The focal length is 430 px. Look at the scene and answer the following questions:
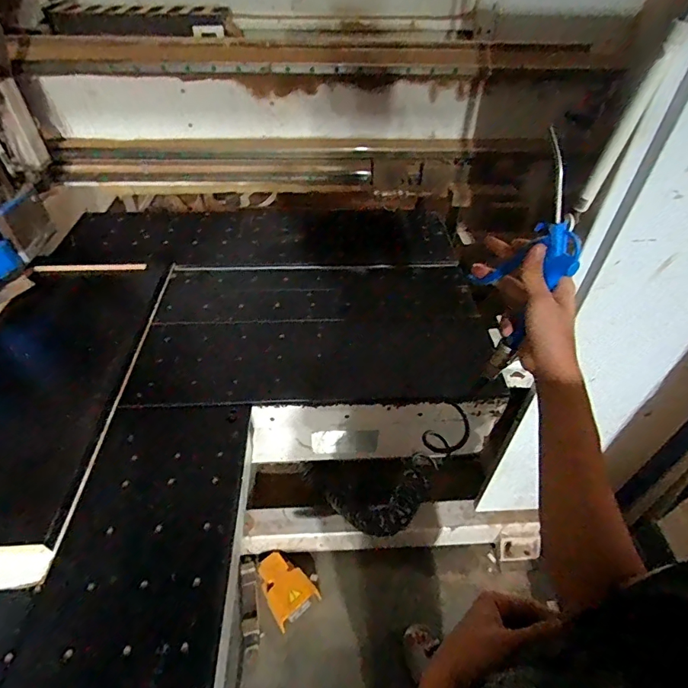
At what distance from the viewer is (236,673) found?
1.324 meters

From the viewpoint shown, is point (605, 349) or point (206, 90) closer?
point (605, 349)

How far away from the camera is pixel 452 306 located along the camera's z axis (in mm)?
1161

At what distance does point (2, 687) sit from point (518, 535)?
56.23 inches

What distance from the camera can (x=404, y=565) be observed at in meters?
1.562

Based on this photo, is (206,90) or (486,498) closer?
(206,90)

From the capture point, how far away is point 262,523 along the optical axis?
4.663 ft

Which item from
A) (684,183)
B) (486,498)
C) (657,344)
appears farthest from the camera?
(486,498)

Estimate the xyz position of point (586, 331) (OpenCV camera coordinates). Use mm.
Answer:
(534, -27, 937)

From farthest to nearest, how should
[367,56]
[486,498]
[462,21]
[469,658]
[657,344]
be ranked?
1. [486,498]
2. [462,21]
3. [367,56]
4. [657,344]
5. [469,658]

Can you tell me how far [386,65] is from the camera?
106.8cm

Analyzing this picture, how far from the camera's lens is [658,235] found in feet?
2.188

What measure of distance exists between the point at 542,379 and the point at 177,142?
1.218m

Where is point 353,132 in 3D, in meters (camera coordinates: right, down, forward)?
(0.027, -0.613, 1.236)

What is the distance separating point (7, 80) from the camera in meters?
0.976

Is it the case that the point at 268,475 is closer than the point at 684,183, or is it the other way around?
the point at 684,183

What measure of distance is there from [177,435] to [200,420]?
0.162 feet

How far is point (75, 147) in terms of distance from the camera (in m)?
1.216

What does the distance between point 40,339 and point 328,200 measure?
0.966 m

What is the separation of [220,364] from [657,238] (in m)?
0.859

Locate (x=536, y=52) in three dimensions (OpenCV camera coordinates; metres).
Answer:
(0.587, -0.890, 1.287)

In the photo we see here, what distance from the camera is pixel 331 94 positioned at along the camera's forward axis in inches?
44.50

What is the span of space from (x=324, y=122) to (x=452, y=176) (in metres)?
0.419
